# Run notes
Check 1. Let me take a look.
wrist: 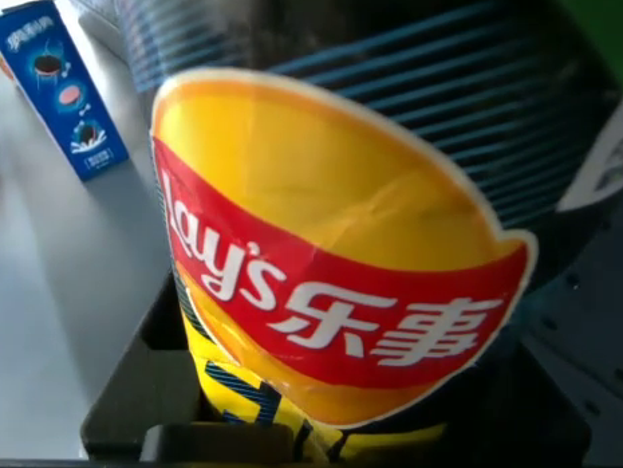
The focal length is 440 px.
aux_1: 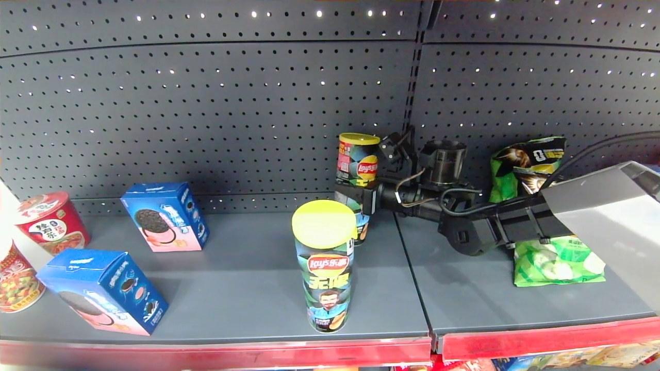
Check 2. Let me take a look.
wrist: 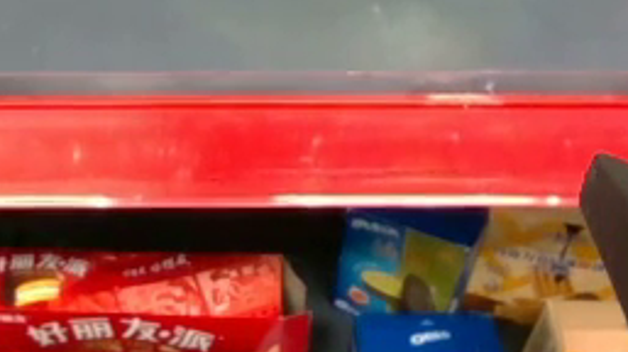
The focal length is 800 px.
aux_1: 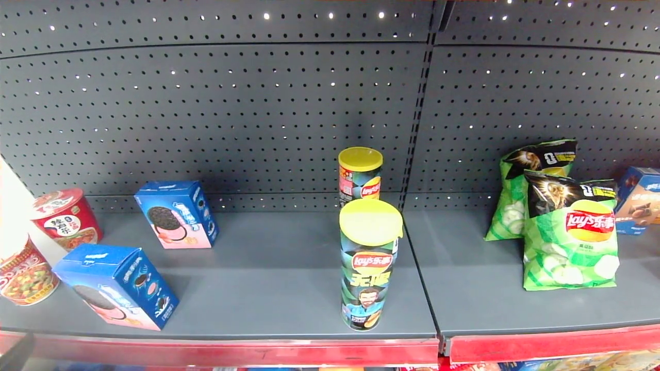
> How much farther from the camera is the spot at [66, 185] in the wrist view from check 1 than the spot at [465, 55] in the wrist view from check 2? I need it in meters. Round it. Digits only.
0.08
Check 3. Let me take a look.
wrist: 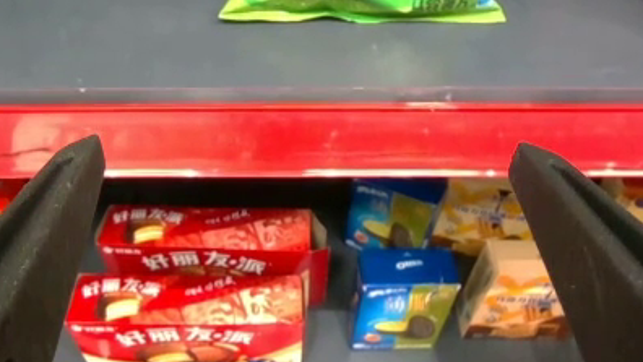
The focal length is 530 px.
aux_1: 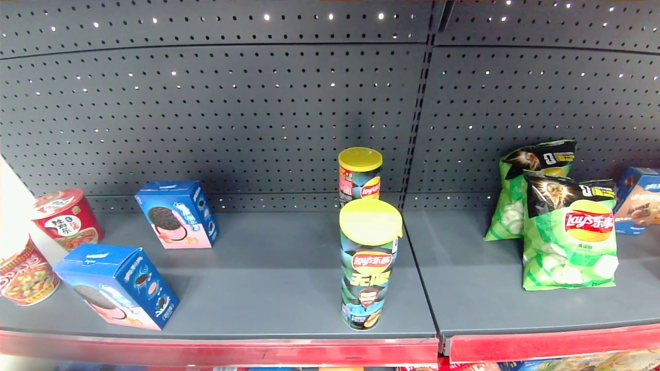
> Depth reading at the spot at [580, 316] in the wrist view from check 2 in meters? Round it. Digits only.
0.56
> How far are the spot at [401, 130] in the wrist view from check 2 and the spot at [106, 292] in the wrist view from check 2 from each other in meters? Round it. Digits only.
0.29
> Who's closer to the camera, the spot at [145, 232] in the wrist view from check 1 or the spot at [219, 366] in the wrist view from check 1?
spot at [219, 366] in the wrist view from check 1
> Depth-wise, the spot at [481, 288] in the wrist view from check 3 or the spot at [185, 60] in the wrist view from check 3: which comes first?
spot at [185, 60] in the wrist view from check 3
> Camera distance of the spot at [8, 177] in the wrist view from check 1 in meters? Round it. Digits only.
0.42
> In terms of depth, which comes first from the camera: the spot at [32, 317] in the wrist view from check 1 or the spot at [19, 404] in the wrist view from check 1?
spot at [19, 404] in the wrist view from check 1
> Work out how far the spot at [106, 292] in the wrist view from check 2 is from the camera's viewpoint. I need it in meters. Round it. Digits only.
0.51
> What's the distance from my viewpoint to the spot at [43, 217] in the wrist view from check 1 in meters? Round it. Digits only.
0.37
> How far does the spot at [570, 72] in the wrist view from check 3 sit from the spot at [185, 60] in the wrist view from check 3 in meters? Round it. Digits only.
0.23
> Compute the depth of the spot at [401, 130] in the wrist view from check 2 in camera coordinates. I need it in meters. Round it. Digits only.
0.30
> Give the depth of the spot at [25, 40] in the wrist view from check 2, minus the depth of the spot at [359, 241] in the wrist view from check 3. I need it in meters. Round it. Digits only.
-0.37
